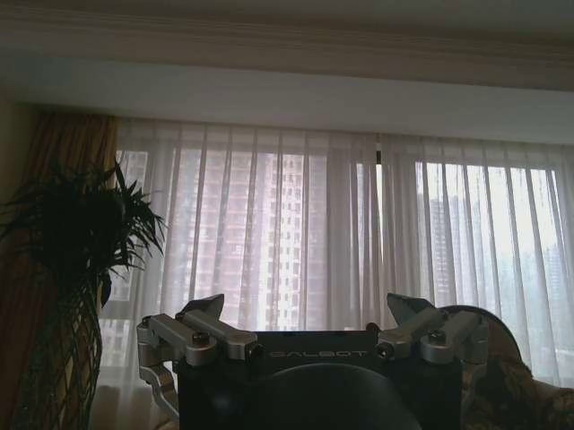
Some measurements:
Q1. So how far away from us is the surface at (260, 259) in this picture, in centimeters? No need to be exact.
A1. Roughly 242 centimeters from the viewpoint.

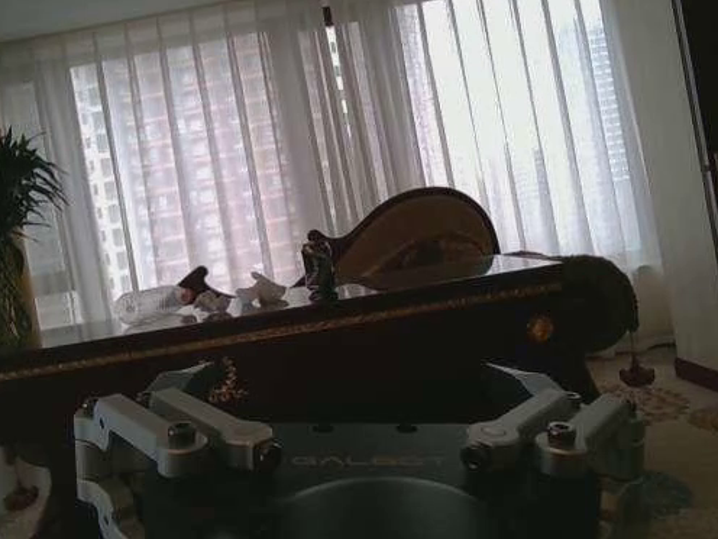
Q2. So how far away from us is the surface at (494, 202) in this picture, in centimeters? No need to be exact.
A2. Roughly 312 centimeters from the viewpoint.

